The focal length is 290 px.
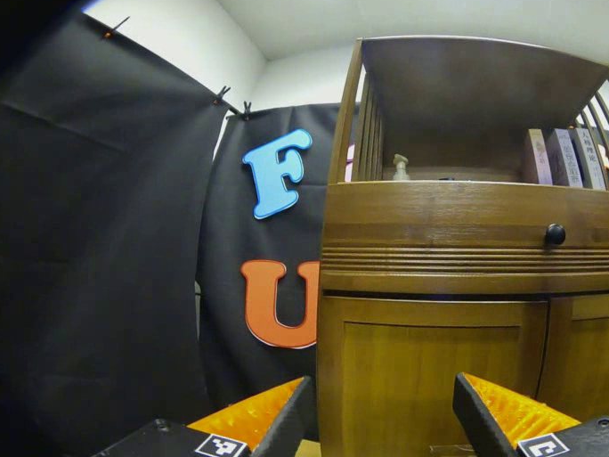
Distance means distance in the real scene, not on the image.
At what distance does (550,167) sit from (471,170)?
24.5 centimetres

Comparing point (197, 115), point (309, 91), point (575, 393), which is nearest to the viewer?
point (575, 393)

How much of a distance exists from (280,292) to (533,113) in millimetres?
922

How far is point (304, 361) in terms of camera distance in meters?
0.763

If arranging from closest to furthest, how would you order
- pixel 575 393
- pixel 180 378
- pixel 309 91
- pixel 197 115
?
pixel 575 393
pixel 180 378
pixel 197 115
pixel 309 91

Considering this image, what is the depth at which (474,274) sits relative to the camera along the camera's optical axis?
246 millimetres

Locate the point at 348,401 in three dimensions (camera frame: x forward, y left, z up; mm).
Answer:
(273, -36, -226)

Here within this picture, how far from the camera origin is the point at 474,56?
43.4 cm

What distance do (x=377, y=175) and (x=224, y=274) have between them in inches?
22.64

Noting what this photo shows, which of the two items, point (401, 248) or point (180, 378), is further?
point (180, 378)

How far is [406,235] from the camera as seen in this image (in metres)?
0.286

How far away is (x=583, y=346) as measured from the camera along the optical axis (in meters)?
0.173

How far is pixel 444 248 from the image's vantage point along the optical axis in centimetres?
26.7

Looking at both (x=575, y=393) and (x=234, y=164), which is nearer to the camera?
(x=575, y=393)

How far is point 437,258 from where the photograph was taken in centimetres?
26.6

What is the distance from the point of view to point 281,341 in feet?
2.604

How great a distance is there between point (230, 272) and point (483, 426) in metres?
0.871

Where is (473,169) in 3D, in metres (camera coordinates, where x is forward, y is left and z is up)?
(0.685, -0.460, 0.202)

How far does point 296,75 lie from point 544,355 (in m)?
1.991

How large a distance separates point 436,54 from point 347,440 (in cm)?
79.7

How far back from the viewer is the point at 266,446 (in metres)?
0.073

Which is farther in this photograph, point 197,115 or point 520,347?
point 197,115

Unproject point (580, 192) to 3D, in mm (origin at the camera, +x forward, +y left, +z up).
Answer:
(217, -318, 61)
